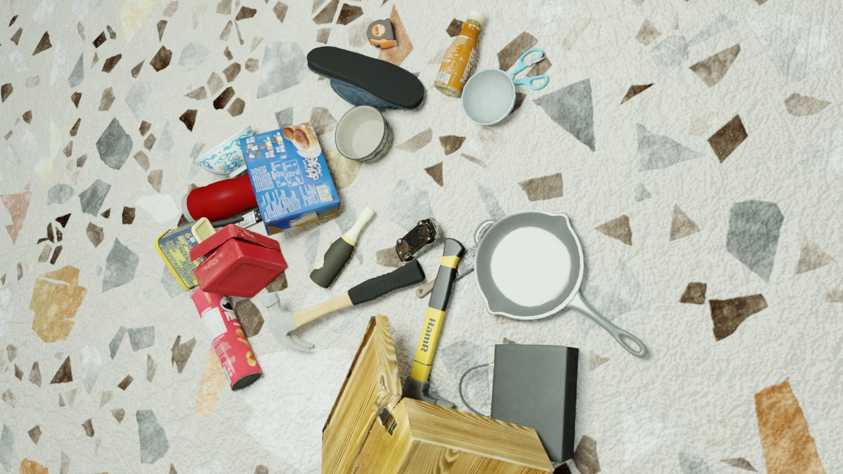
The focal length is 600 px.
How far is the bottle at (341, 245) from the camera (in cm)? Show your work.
Edge pixels: (371, 208), (317, 284)
Actual size ≈ 18.7 cm
Size in the image = √((371 - 317)² + (284 - 208)²) = 93 px
Distance = focal length · actual size / size in the image = 600 · 18.7 / 93 = 120.6 cm
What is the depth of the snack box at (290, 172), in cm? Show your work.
Edge pixels: (277, 129), (305, 225)
Actual size ≈ 20.5 cm
Size in the image = √((305 - 277)² + (225 - 129)²) = 100 px
Distance = focal length · actual size / size in the image = 600 · 20.5 / 100 = 123.0 cm
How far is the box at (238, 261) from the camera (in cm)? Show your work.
Edge pixels: (191, 259), (285, 260)
Actual size ≈ 19.3 cm
Size in the image = √((285 - 191)² + (260 - 259)²) = 94 px
Distance = focal length · actual size / size in the image = 600 · 19.3 / 94 = 123.2 cm
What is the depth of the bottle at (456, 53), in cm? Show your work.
Edge pixels: (480, 12), (445, 94)
Actual size ≈ 17.3 cm
Size in the image = √((480 - 445)² + (94 - 12)²) = 89 px
Distance = focal length · actual size / size in the image = 600 · 17.3 / 89 = 116.6 cm
